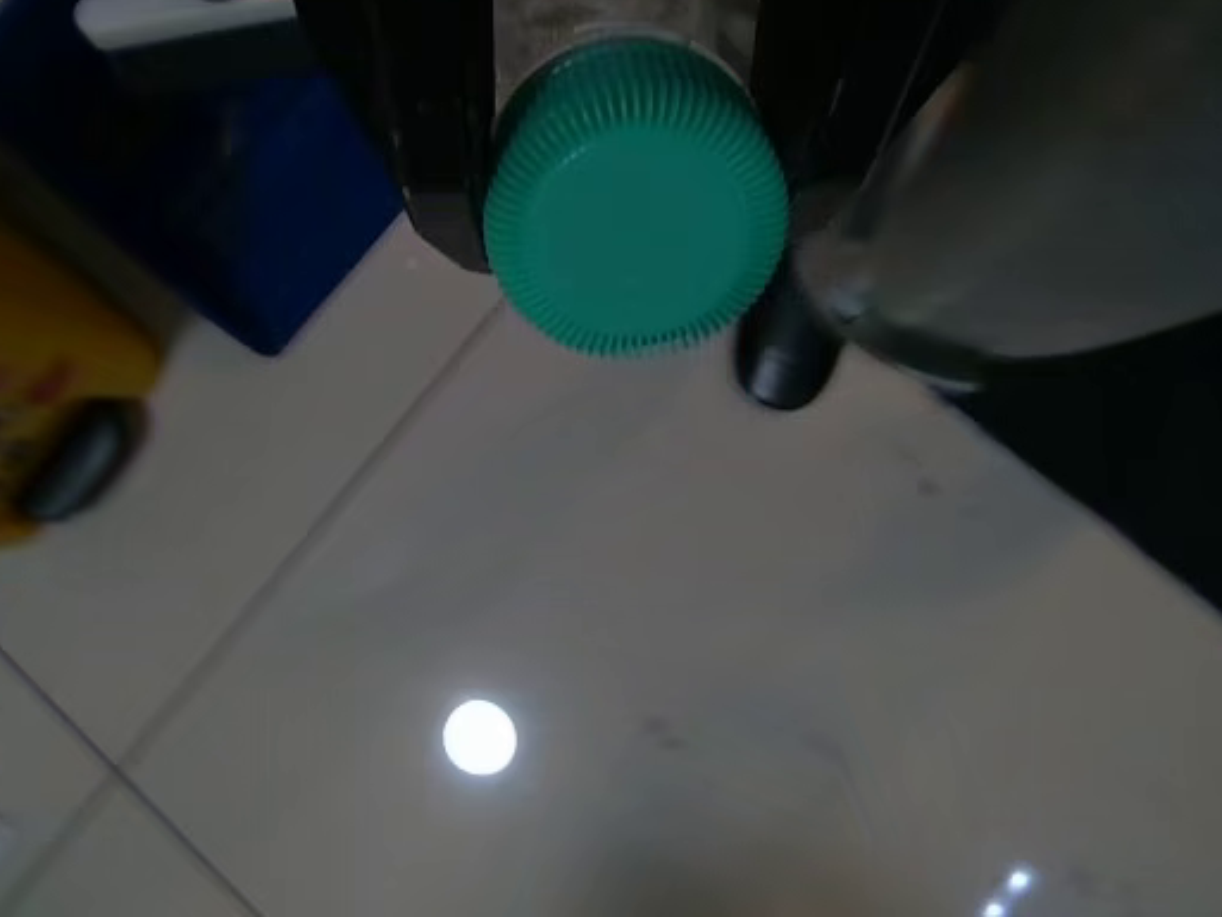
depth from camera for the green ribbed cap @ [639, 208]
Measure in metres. Approximately 0.084 m.
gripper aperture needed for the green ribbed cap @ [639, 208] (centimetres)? Approximately 2.6 cm.
